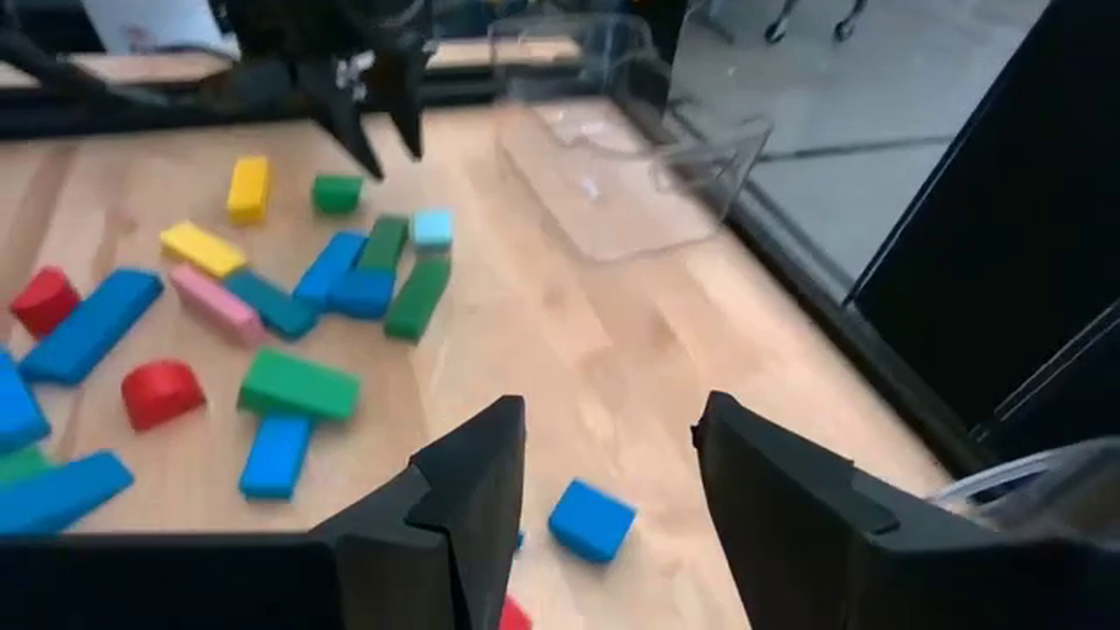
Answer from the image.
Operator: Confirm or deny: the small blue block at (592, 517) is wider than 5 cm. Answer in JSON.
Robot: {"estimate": false}
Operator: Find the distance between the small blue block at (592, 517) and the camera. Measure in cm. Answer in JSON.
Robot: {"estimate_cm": 29.4}
